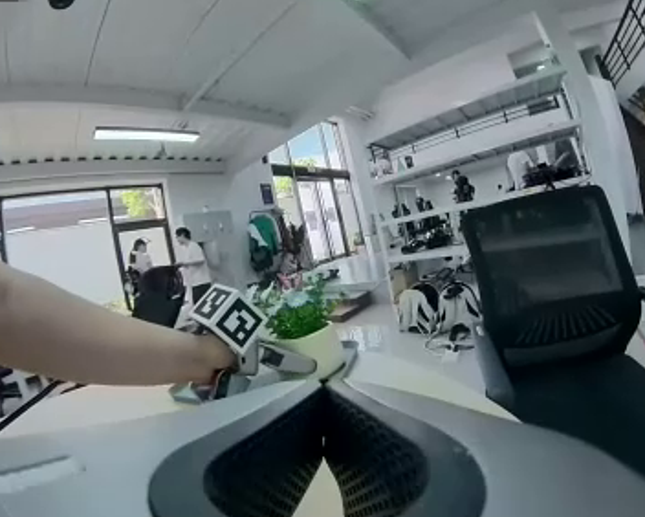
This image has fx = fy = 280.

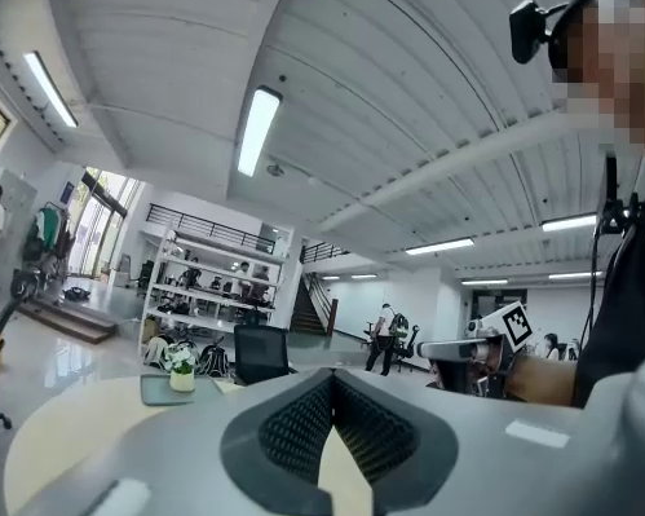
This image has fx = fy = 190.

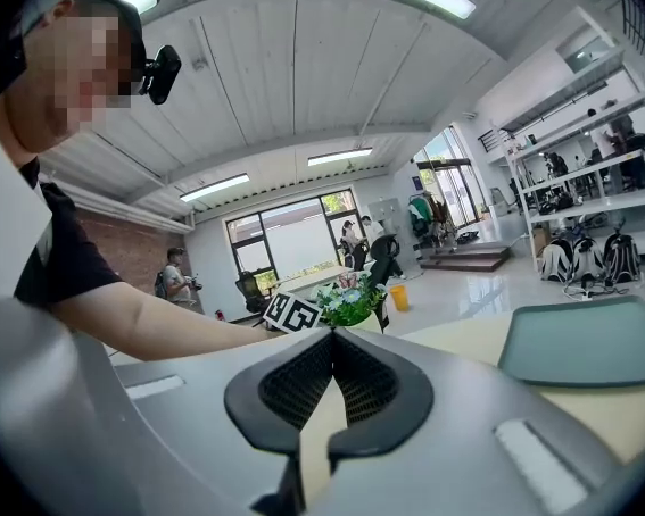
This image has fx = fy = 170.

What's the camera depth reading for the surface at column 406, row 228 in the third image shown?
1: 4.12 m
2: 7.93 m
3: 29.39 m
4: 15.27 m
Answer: 1
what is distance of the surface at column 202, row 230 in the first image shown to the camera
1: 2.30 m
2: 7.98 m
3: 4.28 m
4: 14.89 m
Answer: 3
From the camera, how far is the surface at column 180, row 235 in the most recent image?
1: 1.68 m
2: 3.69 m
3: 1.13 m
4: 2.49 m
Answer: 2
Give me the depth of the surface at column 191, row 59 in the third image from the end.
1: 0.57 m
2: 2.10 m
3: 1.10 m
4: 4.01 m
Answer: 2
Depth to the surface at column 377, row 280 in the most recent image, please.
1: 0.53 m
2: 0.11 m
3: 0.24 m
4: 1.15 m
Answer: 4
